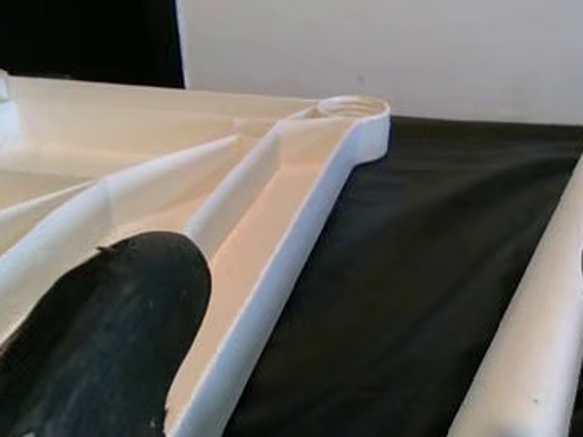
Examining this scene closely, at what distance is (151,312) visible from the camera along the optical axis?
81mm

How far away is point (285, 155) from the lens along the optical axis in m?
0.438

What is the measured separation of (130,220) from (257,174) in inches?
3.17

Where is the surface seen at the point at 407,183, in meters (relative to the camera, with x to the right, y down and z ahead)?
(0.077, -0.023, 0.427)

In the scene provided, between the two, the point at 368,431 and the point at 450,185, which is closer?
the point at 368,431

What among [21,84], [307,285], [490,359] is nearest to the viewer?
[490,359]

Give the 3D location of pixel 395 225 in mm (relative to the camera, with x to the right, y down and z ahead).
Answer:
(60, 4, 372)

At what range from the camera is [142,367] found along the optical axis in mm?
78

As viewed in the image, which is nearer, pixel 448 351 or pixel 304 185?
pixel 448 351

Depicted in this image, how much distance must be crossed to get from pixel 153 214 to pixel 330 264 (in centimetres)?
11.7

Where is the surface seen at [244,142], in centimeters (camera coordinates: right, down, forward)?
(-3.2, -5.3, 45.0)

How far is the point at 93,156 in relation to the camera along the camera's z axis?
0.482m

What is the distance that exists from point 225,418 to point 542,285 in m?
0.135

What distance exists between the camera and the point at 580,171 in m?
0.401

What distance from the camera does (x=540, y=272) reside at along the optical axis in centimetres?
27.4

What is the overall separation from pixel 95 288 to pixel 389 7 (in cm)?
58.0

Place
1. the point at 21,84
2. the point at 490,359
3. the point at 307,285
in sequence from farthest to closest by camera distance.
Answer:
the point at 21,84 → the point at 307,285 → the point at 490,359

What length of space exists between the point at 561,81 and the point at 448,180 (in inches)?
9.30

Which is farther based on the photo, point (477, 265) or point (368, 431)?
point (477, 265)

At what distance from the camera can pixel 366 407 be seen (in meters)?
0.233

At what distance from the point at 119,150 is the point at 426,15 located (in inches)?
12.20

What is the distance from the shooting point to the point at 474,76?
606mm

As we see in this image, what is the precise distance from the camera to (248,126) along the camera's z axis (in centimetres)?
45.8
